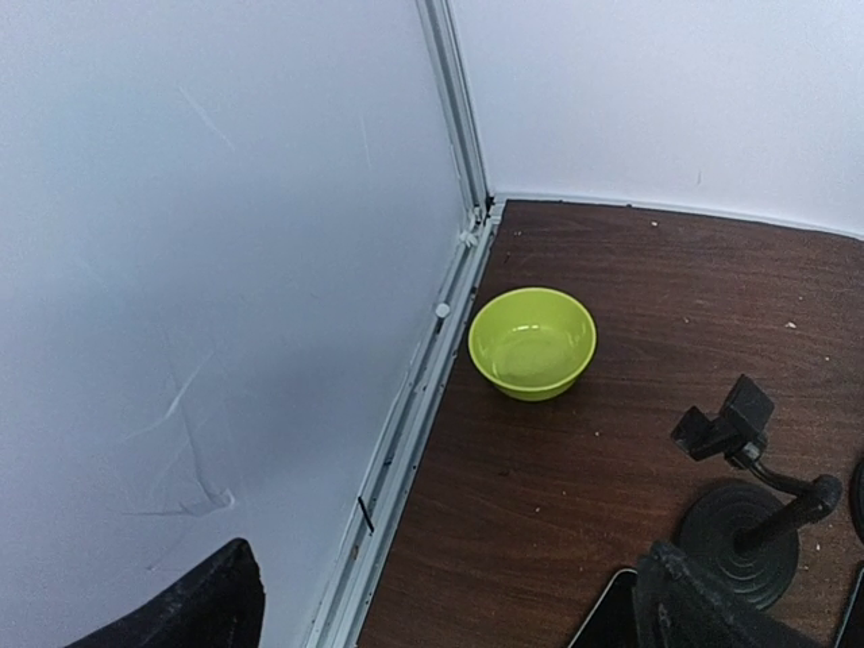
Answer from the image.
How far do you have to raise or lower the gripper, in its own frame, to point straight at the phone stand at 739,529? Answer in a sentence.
The gripper's vertical error to the phone stand at 739,529, expressed in its own frame, is 0.166 m down.
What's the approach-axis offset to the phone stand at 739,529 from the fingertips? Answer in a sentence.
For the fingertips to be even with the phone stand at 739,529, the arm must advance 0.134 m.
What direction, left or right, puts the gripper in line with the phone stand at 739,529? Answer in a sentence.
In this image, the phone stand at 739,529 sits on the gripper's right.
